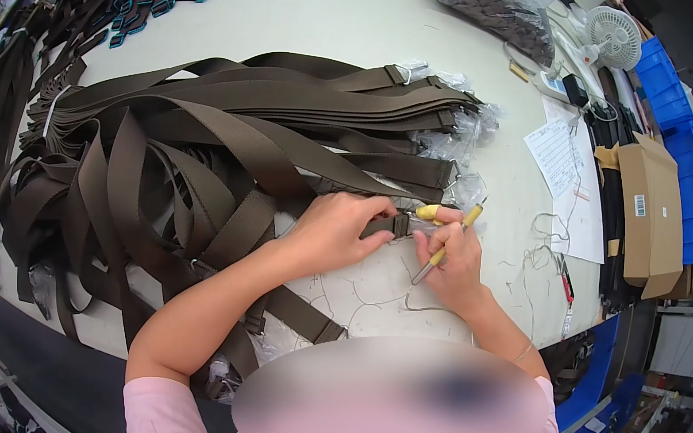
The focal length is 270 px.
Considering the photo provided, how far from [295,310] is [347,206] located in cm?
14.7

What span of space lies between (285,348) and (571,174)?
0.65 meters

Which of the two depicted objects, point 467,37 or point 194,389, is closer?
point 194,389

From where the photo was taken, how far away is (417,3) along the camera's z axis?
0.45m

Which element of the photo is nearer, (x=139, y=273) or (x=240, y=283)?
(x=240, y=283)

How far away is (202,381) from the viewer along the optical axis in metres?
0.26

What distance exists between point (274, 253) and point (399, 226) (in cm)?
15.5

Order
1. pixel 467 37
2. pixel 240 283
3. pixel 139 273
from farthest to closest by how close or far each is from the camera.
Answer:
pixel 467 37, pixel 139 273, pixel 240 283

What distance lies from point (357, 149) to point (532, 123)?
39.8cm

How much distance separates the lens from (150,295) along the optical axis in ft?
0.95

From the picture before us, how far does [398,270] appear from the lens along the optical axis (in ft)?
1.15

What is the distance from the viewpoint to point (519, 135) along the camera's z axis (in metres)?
0.43

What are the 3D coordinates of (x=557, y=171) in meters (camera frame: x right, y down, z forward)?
(0.441, -0.097, 0.438)

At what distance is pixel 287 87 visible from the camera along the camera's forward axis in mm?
322

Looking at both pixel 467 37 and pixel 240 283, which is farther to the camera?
pixel 467 37

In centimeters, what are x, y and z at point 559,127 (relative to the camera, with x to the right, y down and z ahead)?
(49.9, -21.0, 46.6)

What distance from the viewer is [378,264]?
0.35 m

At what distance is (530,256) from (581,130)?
426 millimetres

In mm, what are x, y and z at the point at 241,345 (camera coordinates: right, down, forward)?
(-126, 152, 280)

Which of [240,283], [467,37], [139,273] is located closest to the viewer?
[240,283]

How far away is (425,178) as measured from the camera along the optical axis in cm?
35.6

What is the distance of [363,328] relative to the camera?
1.081 feet

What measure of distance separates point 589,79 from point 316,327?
102.8cm
